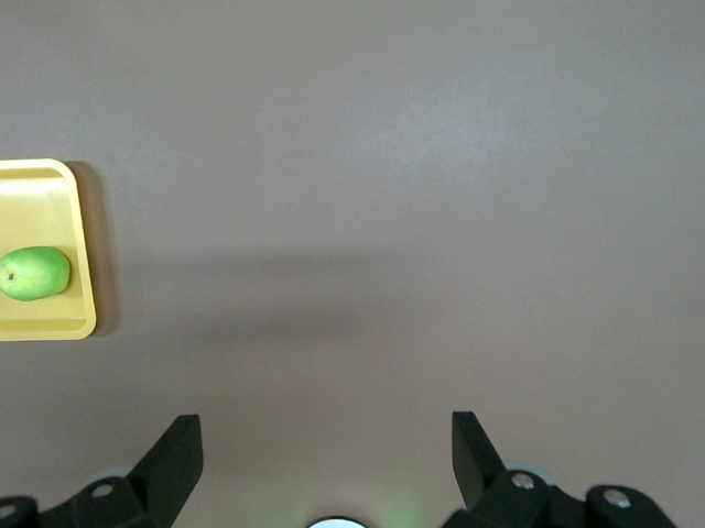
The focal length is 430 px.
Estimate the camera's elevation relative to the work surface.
Around 599 millimetres

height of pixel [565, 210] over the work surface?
Around 0 millimetres

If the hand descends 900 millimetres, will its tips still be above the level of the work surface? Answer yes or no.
No

